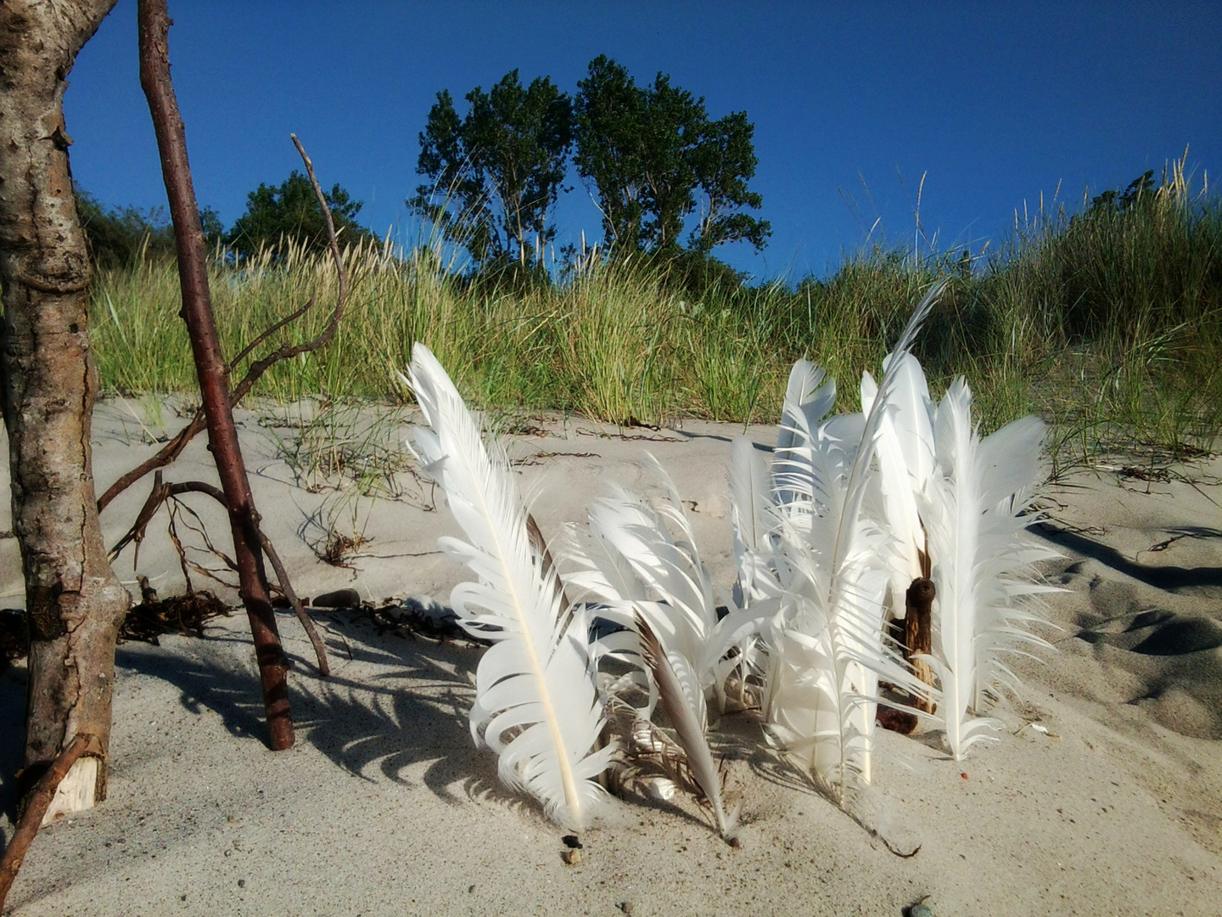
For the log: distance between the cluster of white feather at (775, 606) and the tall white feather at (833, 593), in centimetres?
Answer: About 3.6 cm.
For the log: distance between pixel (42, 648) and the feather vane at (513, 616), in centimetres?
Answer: About 27.5 cm.
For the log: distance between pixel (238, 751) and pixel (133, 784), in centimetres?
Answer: About 6.3 cm.
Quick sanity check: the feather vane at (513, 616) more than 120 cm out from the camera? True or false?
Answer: False.
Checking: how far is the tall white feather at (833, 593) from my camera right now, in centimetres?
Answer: About 56.8 cm.
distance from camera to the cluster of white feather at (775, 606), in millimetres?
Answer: About 577 mm.
